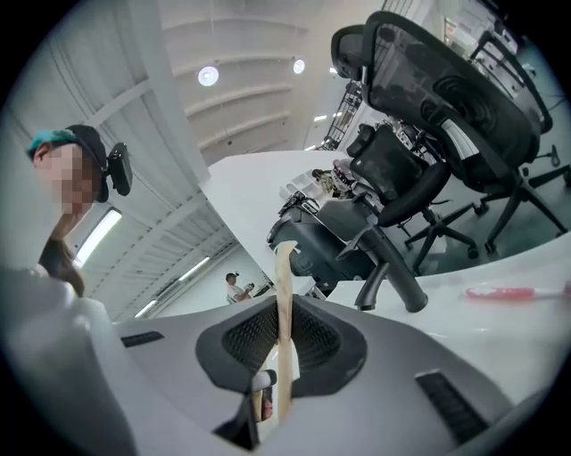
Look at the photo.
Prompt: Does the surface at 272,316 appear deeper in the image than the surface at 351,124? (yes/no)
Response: No

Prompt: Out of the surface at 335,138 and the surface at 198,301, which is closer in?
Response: surface at 198,301

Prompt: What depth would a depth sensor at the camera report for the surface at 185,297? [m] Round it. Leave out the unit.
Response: 3.6

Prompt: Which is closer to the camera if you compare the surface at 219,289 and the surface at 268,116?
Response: surface at 219,289

